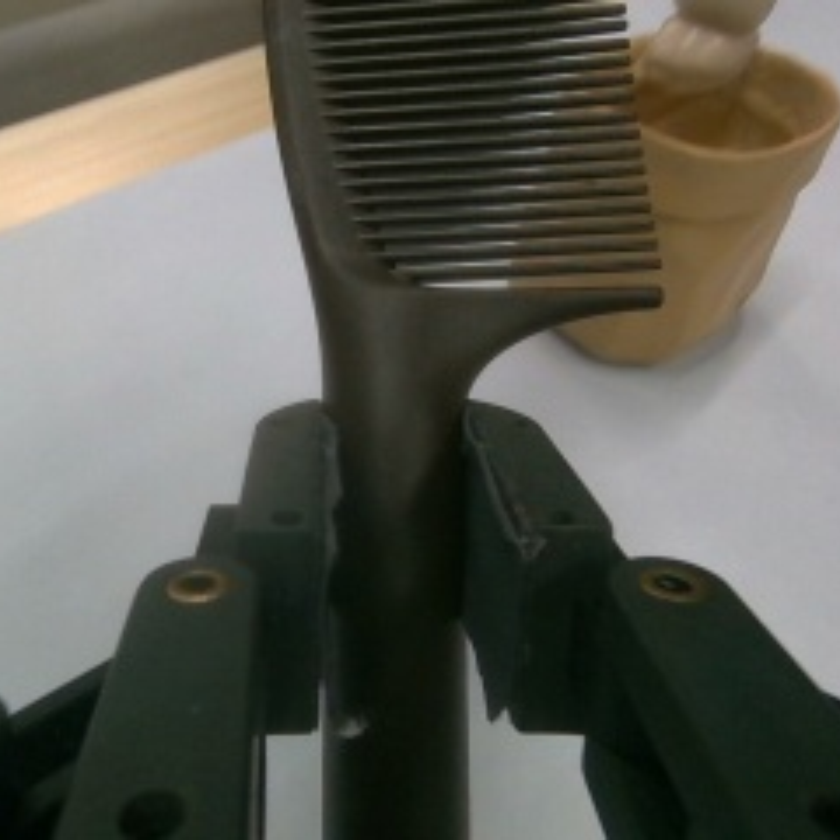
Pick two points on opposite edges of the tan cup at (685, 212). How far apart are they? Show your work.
Physical span ≈ 9.8 cm
Edge pixels: (613, 357), (765, 54)
Apparent span = √((765 - 613)² + (357 - 54)²) = 339 px
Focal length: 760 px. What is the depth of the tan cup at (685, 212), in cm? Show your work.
Depth = focal length · physical span / apparent span = 760 · 9.8 / 339 = 22.0 cm
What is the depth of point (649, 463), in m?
0.22
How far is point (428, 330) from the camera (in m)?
0.08
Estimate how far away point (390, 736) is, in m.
0.08
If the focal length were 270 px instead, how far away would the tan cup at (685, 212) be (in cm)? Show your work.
Depth = focal length · physical span / apparent span = 270 · 9.8 / 339 = 7.8 cm
